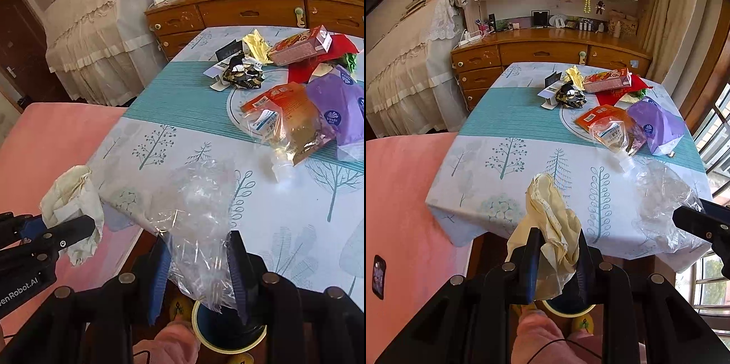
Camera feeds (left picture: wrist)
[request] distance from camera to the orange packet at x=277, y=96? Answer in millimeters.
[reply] 334
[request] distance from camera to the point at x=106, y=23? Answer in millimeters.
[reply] 1070
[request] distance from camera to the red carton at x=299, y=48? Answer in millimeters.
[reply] 320
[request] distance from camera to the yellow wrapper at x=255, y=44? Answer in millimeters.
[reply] 386
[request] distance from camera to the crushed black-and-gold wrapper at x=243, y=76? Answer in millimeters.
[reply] 374
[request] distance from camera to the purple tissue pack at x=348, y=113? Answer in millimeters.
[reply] 203
